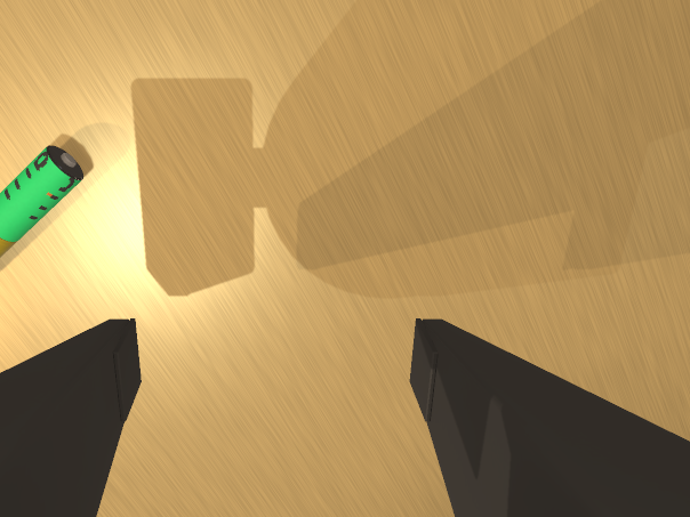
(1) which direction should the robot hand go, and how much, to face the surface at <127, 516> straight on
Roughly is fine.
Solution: Getting the TCP in line with the surface at <127, 516> takes 2 inches left and 3 inches down.
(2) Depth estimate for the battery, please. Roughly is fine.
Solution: Looking through the camera, the battery is about 5 inches away.
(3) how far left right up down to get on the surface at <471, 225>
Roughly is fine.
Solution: Aiming the tool tip at the surface at <471, 225> without moving forward requires 2 inches right and 1 inch up.
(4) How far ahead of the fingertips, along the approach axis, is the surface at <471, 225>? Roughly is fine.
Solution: The axial distance from the jaws to the surface at <471, 225> is 1 inch.
